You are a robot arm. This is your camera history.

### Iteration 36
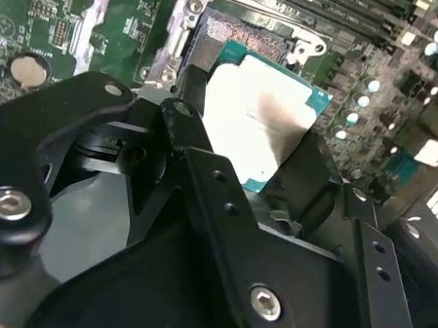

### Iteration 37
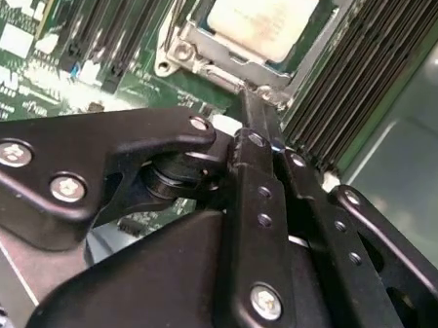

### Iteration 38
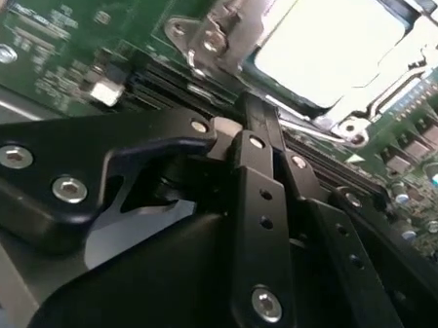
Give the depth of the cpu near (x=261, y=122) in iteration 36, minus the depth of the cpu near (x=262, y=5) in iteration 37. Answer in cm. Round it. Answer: -3
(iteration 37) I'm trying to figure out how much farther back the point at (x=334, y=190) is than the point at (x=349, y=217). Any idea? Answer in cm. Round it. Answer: 2
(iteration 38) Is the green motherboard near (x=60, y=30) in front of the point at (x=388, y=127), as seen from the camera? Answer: Yep
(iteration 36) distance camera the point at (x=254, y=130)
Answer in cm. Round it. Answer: 14
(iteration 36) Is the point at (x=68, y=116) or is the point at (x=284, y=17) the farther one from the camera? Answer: point at (x=284, y=17)
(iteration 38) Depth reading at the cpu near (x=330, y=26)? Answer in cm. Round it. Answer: 13
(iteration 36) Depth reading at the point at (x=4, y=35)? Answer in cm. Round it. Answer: 22
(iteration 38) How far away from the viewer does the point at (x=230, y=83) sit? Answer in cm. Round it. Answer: 16
